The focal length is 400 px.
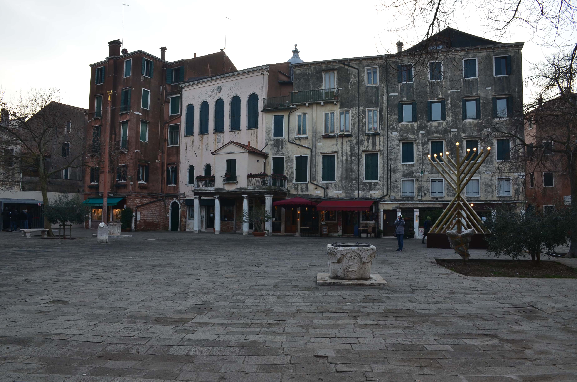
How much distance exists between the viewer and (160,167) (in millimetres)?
38219

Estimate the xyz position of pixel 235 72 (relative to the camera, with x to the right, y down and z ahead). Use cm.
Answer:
(-444, -1000, 3406)

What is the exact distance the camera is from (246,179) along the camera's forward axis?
3150 cm

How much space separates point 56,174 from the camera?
42.6 meters

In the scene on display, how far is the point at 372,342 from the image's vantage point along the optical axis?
5016 mm

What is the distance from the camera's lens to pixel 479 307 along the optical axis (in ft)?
22.8

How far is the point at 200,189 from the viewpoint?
33062 millimetres

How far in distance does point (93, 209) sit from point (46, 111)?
14.7 meters

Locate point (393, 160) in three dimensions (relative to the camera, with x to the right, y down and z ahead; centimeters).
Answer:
(779, -229, 2997)

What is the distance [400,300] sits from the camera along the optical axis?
7418mm

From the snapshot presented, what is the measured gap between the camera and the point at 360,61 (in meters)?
30.8

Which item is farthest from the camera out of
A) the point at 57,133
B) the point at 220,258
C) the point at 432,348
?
the point at 57,133

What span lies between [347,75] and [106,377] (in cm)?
3010

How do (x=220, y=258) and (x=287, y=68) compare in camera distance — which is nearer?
(x=220, y=258)

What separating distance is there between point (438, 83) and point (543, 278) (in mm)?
21249

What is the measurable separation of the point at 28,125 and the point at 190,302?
73.2 feet

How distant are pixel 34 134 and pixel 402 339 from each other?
86.3 feet

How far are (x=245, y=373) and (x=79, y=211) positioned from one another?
74.7 feet

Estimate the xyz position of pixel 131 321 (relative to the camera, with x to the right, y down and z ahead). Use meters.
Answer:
(-2.34, 1.95, 5.99)

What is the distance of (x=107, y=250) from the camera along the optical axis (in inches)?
679

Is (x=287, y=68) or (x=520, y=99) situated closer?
(x=520, y=99)

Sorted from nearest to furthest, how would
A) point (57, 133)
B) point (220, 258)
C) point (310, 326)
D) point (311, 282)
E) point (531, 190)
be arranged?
point (310, 326) → point (311, 282) → point (220, 258) → point (57, 133) → point (531, 190)

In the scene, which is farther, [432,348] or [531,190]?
[531,190]
